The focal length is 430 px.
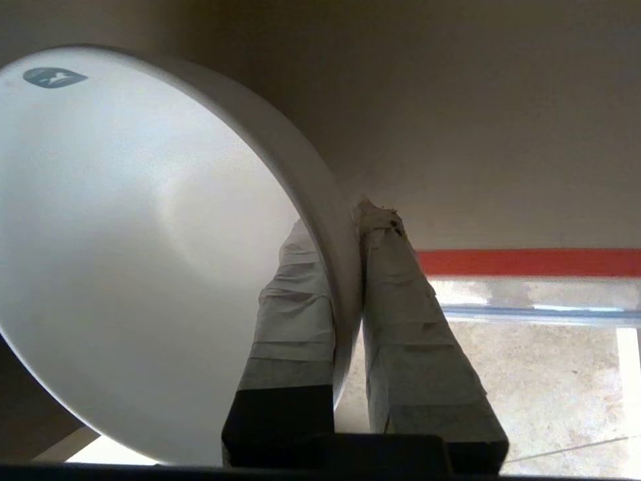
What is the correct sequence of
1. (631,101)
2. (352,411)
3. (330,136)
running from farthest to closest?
(352,411)
(330,136)
(631,101)

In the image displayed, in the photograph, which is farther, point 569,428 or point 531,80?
point 569,428

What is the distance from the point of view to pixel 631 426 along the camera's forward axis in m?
0.59

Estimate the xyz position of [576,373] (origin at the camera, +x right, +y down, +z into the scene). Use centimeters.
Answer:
(35.9, 18.8, 60.8)

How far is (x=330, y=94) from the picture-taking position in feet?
0.53

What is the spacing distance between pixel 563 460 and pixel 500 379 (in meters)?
0.14

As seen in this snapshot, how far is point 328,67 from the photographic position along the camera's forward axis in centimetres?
16.0

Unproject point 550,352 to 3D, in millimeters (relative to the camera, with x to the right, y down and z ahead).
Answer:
(327, 160, 617)

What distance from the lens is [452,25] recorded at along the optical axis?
0.14 meters

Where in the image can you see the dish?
(113, 234)

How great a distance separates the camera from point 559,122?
0.14 meters

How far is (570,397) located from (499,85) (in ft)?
2.03

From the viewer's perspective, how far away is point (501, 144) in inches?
5.76

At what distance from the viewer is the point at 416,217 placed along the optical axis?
157 mm

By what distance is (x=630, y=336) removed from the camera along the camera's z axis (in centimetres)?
58.7

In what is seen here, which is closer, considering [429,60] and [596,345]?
[429,60]

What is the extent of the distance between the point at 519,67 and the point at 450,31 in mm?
26

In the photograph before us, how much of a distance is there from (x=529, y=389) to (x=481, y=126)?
1.976 feet
